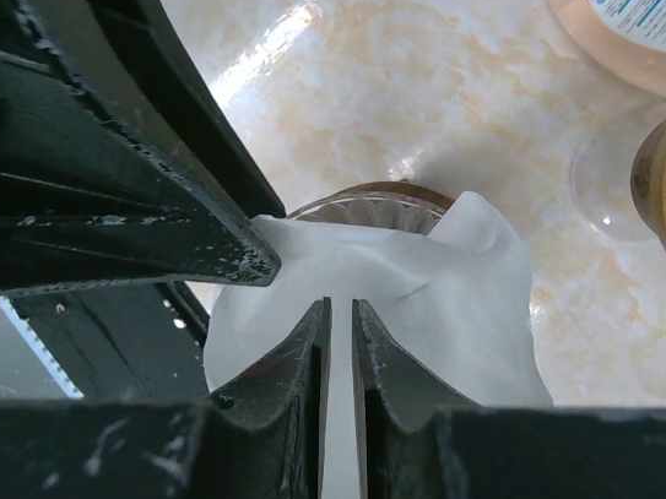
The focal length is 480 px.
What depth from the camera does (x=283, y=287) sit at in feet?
0.51

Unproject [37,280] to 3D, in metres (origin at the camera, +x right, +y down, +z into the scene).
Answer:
(-0.076, 0.008, 0.126)

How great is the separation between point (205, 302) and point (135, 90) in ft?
0.96

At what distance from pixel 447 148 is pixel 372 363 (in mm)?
254

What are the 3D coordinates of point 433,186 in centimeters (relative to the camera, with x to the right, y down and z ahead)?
(6.9, -4.3, 32.7)

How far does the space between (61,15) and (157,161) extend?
0.04 meters

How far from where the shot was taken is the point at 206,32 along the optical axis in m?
0.34

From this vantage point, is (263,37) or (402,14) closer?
(402,14)

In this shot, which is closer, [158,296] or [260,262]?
[260,262]

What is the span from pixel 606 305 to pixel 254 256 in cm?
27.2

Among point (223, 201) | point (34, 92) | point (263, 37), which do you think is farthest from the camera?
point (263, 37)

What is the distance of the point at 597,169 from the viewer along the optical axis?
30.3cm

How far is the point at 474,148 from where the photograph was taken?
1.042 feet

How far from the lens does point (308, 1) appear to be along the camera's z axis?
32.5 cm

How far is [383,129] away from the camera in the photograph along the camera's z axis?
1.077 feet

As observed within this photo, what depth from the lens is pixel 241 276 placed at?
148mm

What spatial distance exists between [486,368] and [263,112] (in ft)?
0.88

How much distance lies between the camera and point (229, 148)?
0.453ft

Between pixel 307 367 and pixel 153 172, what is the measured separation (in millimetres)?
58

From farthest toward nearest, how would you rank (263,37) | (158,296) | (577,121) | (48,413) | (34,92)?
(158,296) → (263,37) → (577,121) → (34,92) → (48,413)

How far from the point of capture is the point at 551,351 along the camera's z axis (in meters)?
0.33

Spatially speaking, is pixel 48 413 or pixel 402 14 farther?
pixel 402 14

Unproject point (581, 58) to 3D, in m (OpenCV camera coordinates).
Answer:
(0.158, -0.122, 0.295)
